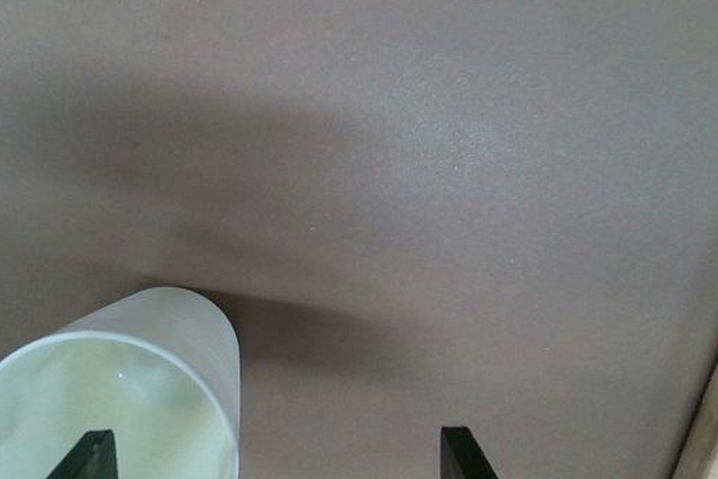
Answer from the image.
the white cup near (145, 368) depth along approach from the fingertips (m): 0.064
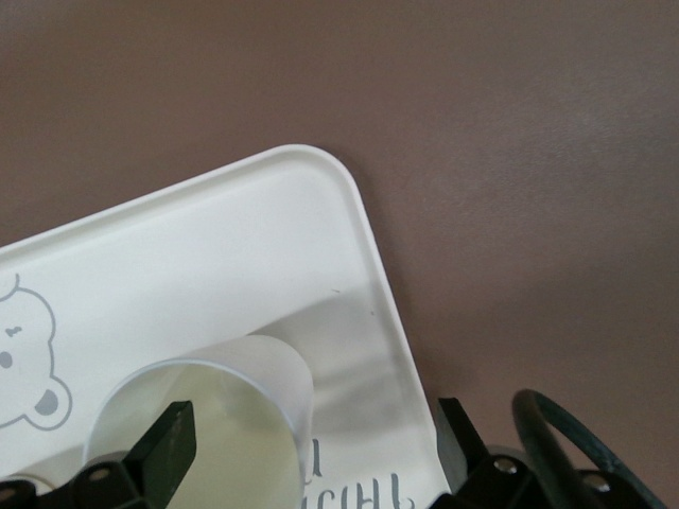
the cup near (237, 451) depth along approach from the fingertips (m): 0.032
